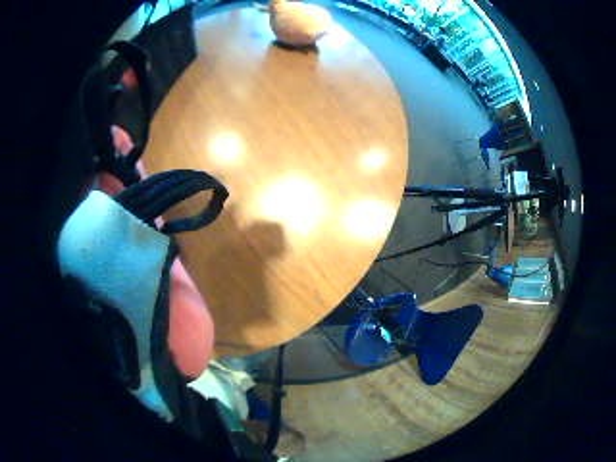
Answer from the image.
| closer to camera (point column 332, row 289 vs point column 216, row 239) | point column 216, row 239 |
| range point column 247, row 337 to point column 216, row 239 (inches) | 5.4 |
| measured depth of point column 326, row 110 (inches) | 7.3 |
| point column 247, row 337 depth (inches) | 5.9 |
